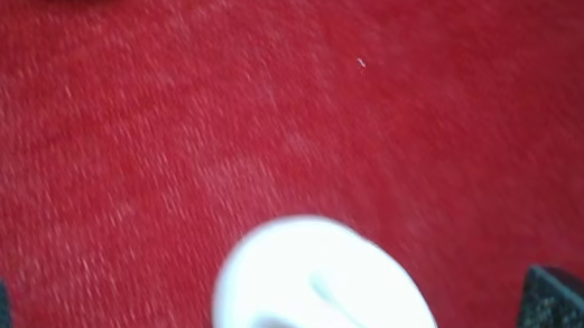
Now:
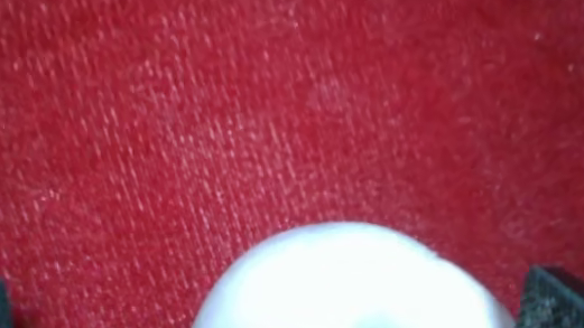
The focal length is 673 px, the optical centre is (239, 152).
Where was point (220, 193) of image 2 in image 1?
[230, 206]
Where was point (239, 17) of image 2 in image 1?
[239, 97]
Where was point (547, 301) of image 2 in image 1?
on the gripper
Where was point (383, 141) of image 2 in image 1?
[330, 172]
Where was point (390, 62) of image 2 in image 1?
[332, 123]
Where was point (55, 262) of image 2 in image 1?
[129, 250]
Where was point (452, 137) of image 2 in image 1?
[371, 168]
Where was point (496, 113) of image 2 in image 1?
[397, 153]
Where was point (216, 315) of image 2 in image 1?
[233, 271]
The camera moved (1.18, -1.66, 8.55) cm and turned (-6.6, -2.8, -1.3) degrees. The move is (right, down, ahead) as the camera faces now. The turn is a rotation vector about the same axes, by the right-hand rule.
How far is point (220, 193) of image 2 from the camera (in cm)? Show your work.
In image 1: (230, 206)
Lens distortion: small
With the camera's turn undone = (230, 206) rotated by (6.6, 2.8, 1.3) degrees = (263, 129)
Disparity in y = 129 − 193 = -64 px
Pixels from centre = 129 − 152 = -23 px
Depth = (focal length × move down − pixels from centre × move ahead) / disparity = (673 × (-1.66) − (-23) × 8.55) / (-64) = (-1117.18 − (-196.65)) / (-64) = -920.53 / (-64) = 14.4 cm
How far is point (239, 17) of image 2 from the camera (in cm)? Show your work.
In image 1: (239, 97)
Lens distortion: small
With the camera's turn undone = (239, 97) rotated by (6.6, 2.8, 1.3) degrees = (274, 18)
Disparity in x = 274 − 239 = 35 px
Pixels from centre = 274 − 239 = 35 px
Depth = (focal length × move right − pixels from centre × move ahead) / disparity = (673 × 1.18 − 35 × 8.55) / 35 = (794.14 − 299.25) / 35 = 494.89 / 35 = 14.1 cm
